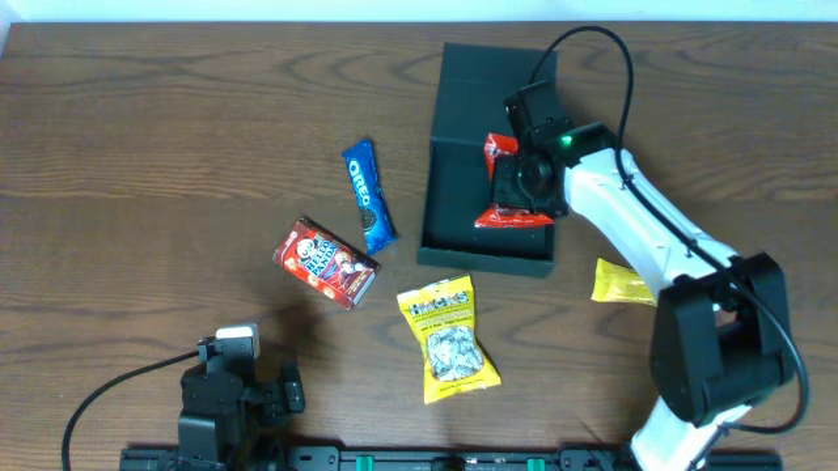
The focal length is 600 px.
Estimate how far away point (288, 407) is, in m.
0.722
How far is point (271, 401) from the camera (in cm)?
69.1
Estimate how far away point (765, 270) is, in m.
0.452
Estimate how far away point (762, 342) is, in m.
0.460
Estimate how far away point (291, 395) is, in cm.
71.4
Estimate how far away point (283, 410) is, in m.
0.697
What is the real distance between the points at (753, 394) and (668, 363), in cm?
6.8
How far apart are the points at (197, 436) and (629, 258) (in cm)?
42.6
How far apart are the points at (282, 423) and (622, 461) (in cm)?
41.2
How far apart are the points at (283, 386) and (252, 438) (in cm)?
7.2
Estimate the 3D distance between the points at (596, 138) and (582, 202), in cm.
7.1
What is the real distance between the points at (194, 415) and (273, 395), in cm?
14.7
